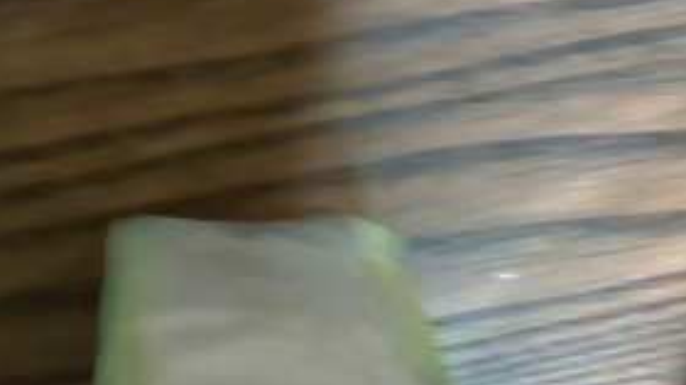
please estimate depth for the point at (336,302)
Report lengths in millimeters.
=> 76
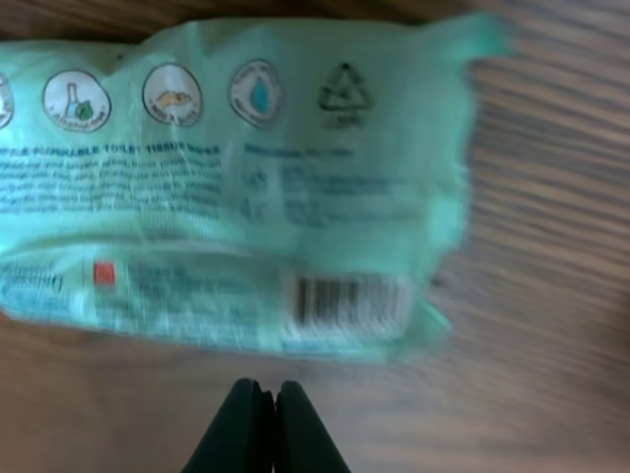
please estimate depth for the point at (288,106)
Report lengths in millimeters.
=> 92
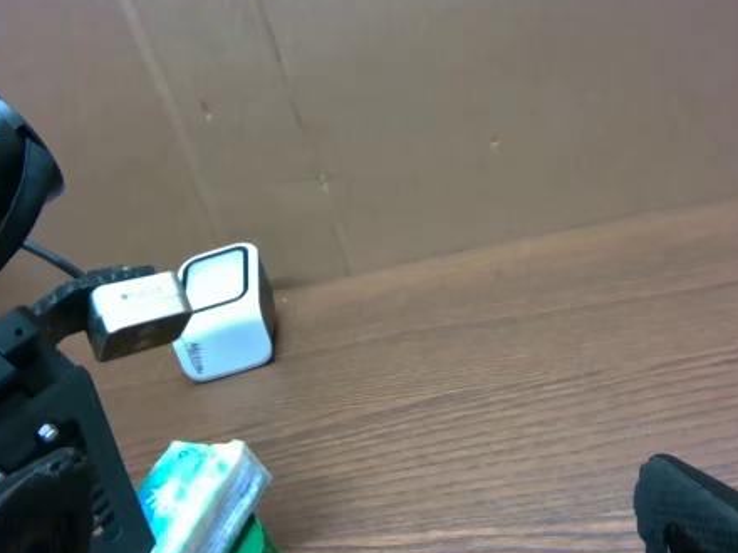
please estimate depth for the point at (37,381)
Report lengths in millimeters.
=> 212
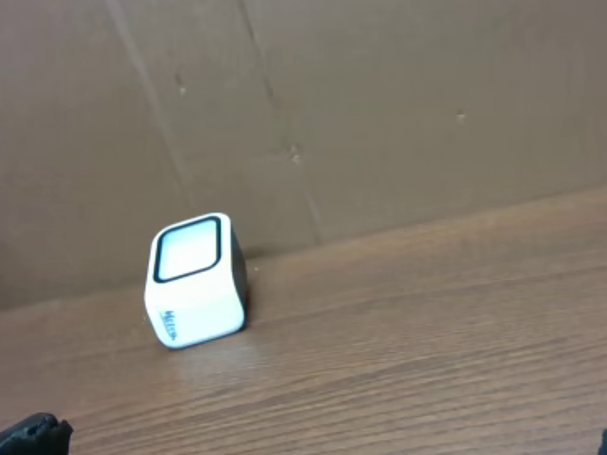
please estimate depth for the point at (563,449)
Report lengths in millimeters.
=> 284
